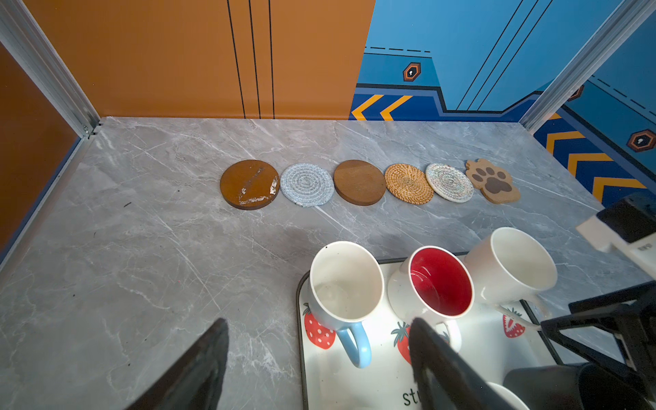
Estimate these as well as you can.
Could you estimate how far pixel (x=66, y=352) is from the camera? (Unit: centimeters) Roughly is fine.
roughly 27 cm
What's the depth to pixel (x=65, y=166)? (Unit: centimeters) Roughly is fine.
roughly 42 cm
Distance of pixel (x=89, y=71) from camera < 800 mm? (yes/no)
yes
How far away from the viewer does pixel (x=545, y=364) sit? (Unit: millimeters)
roughly 321 mm
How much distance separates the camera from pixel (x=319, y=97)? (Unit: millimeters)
roughly 579 mm
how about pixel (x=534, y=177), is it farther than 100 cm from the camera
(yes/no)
no
